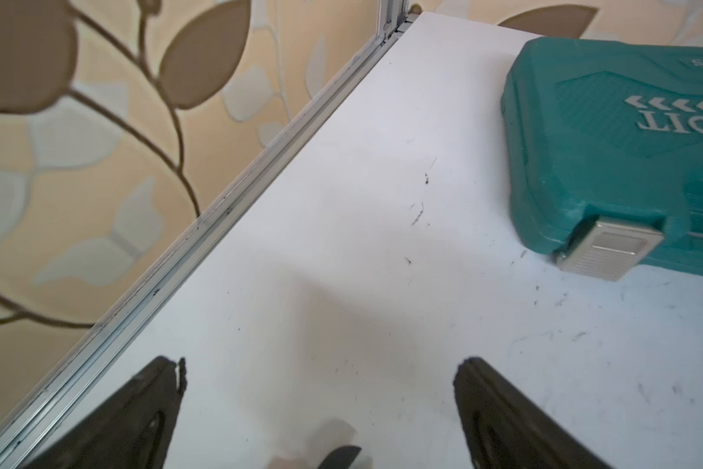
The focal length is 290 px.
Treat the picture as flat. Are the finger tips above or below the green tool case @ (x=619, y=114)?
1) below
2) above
1) below
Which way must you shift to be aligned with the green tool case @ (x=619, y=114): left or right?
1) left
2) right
2) right
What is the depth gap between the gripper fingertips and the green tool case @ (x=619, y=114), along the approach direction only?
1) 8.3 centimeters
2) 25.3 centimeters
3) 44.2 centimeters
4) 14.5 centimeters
4) 14.5 centimeters
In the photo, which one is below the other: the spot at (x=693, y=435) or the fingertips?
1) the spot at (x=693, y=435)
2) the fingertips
1) the spot at (x=693, y=435)
